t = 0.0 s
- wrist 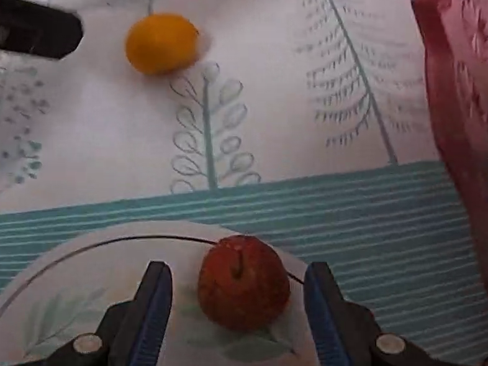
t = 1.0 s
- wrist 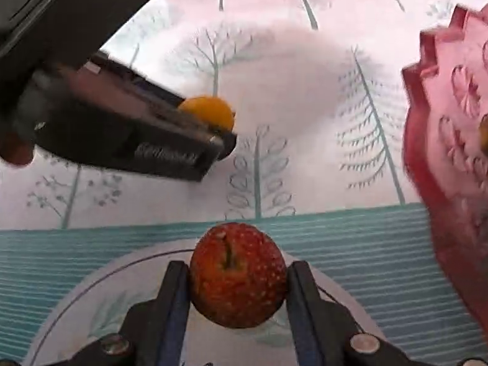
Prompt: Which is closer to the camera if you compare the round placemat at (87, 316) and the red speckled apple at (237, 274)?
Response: The red speckled apple.

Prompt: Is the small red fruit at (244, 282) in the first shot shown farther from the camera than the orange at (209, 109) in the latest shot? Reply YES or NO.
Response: NO.

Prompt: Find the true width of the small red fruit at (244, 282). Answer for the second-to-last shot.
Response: Approximately 3.1 cm.

